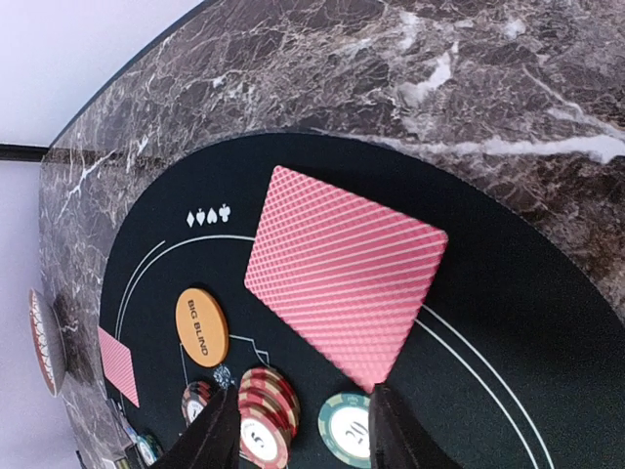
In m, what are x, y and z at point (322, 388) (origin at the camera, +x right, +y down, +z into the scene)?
(0.009, 0.070, 0.143)

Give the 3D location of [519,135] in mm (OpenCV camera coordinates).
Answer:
(73, -34, 94)

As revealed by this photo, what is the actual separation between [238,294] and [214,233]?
37 millimetres

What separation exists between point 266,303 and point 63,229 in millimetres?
404

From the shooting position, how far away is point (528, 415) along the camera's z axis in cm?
9.0

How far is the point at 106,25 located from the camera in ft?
0.719

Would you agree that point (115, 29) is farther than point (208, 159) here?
Yes

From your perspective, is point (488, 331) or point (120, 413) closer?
point (488, 331)

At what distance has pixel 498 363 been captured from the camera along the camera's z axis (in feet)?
0.323

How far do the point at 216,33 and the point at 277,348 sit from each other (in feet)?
0.630

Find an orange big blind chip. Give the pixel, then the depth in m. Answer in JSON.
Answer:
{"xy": [202, 327], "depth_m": 0.186}

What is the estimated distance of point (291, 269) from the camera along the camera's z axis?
0.478ft

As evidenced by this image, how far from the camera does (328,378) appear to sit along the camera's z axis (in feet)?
0.462

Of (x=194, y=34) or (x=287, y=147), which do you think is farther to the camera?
(x=194, y=34)

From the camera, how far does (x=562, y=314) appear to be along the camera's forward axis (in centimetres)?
8.5

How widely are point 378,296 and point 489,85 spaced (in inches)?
3.46

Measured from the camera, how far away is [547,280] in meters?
0.089

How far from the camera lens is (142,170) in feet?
0.780
